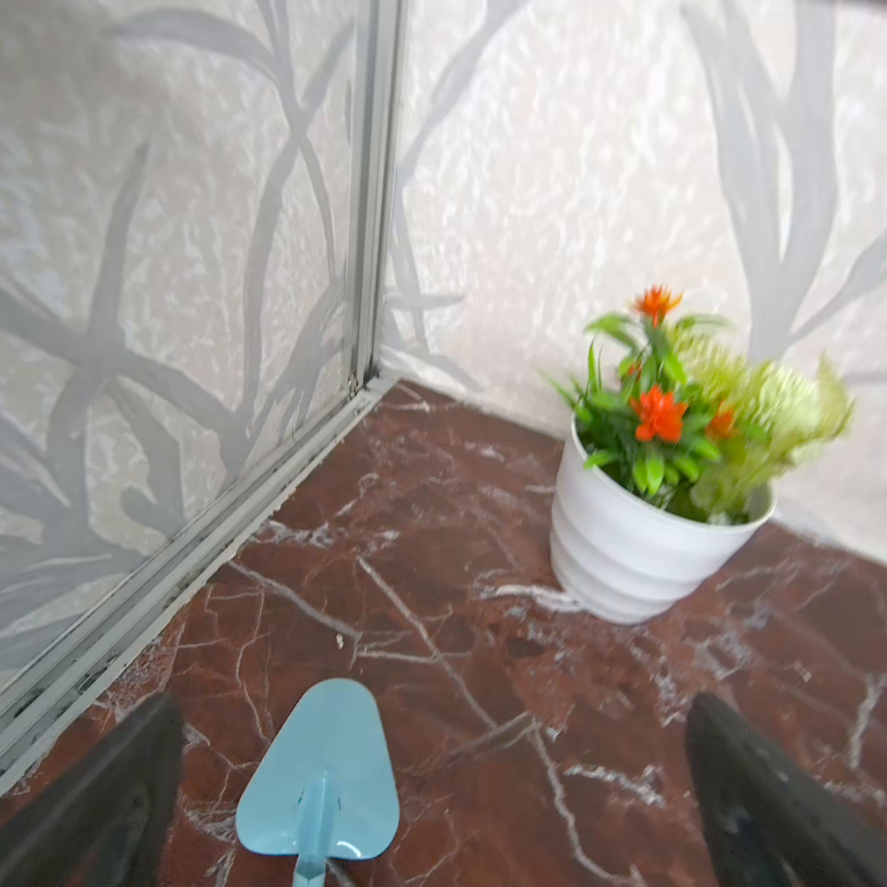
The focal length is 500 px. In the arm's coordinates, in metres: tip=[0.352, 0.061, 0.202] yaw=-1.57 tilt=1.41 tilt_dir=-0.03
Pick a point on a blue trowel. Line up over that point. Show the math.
Blue trowel: at (320, 775)
Going straight down, the gripper lands: below the image
Offset right in the image ≈ -0.027 m
Offset up in the image ≈ 0.055 m
Image right, in the arm's axes = (cos(yaw), sin(yaw)) = (cos(-1.57), sin(-1.57)) = (0.001, -1.000)
Image up, in the arm's axes = (-sin(yaw), cos(yaw)) = (1.000, 0.001)
Move = offset right * image right + offset up * image up = -0.027 * (0.001, -1.000) + 0.055 * (1.000, 0.001) = (0.055, 0.027) m
New position = tip + move = (0.352, 0.061) + (0.055, 0.027) = (0.407, 0.088) m
Distance to move = sqrt(0.055^2 + 0.027^2) = 0.061 m
Already lined up (within 0.02 m)? 0.061 >= 0.02, so no
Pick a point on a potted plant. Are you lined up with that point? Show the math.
Potted plant: at (691, 429)
Going straight down, the gripper lands: below the image
Offset right in the image ≈ 0.146 m
Offset up in the image ≈ 0.176 m
Image right, in the arm's axes = (cos(yaw), sin(yaw)) = (cos(-1.57), sin(-1.57)) = (0.001, -1.000)
Image up, in the arm's axes = (-sin(yaw), cos(yaw)) = (1.000, 0.001)
Move = offset right * image right + offset up * image up = 0.146 * (0.001, -1.000) + 0.176 * (1.000, 0.001) = (0.176, -0.146) m
New position = tip + move = (0.352, 0.061) + (0.176, -0.146) = (0.528, -0.085) m
Distance to move = sqrt(0.176^2 + (-0.146)^2) = 0.229 m
Lined up (within 0.02 m)? 0.229 >= 0.02, so no
